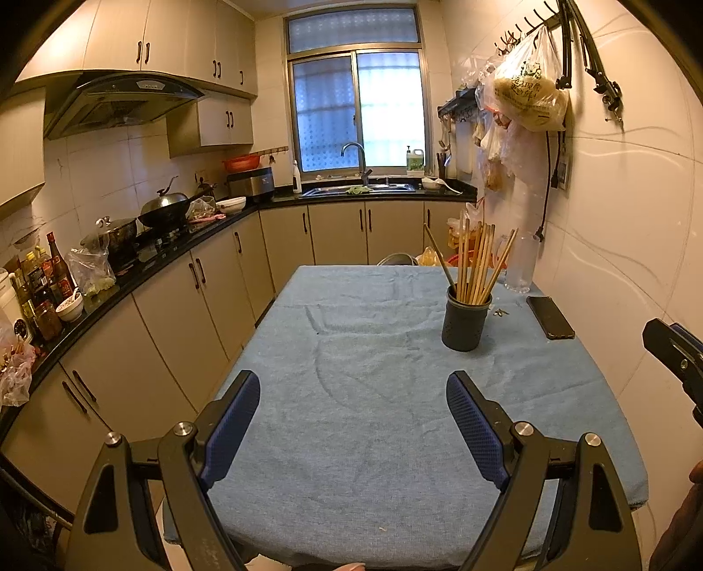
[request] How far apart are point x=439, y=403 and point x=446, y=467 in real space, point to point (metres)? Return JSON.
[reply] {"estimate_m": 0.11}
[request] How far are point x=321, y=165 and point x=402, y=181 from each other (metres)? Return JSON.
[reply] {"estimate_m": 0.71}
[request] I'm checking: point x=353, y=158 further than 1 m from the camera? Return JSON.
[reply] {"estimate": true}
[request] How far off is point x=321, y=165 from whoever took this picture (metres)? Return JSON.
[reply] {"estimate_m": 2.11}
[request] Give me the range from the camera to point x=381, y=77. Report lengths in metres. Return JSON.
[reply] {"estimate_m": 1.64}
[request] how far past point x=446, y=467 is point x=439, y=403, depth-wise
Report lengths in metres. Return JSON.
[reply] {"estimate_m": 0.09}
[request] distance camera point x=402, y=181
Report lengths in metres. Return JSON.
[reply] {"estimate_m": 1.94}
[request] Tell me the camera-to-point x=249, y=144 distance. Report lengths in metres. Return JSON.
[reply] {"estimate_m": 1.90}
